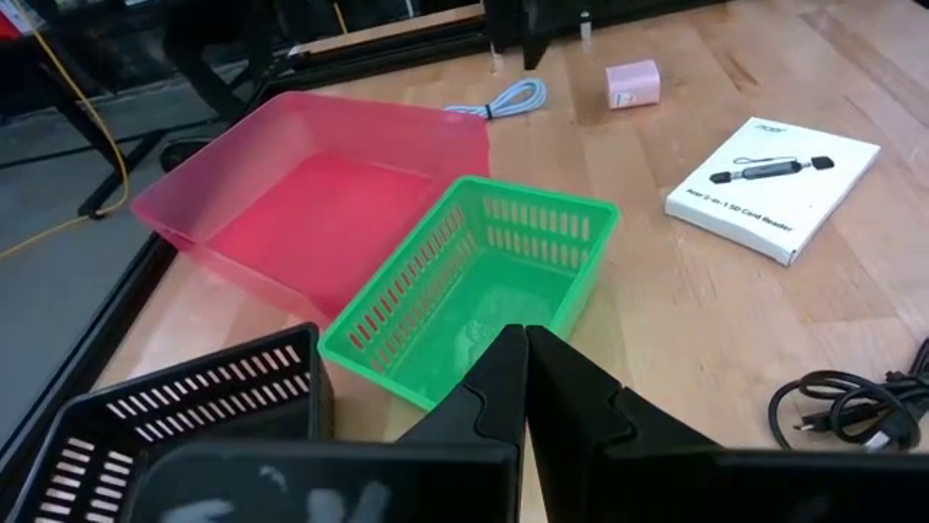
1. If the two vertical halves of the frame changed places, would the pink cube at pixel x=633, y=79 be found to the right of the centre line? Format: JSON
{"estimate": "no"}
2. To move the pink cube at pixel x=633, y=79 toward the frame edge it is already nearest, should the wrist yaw right or left? Format: JSON
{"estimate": "left"}
